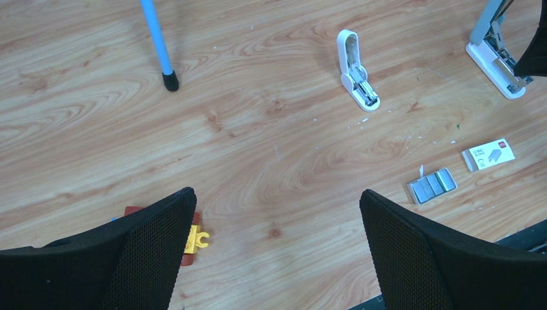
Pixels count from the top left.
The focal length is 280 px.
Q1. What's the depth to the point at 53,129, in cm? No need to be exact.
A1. 38 cm

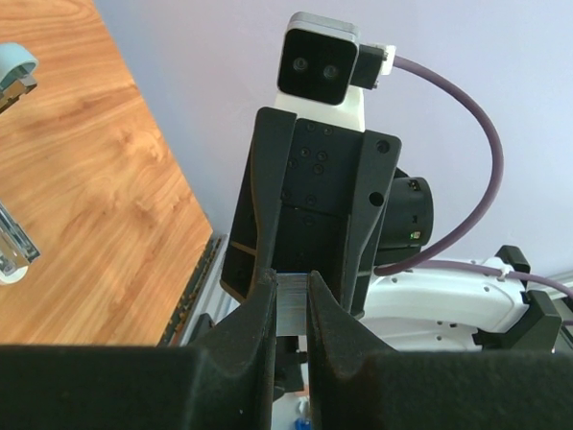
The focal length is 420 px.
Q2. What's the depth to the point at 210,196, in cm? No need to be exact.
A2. 74 cm

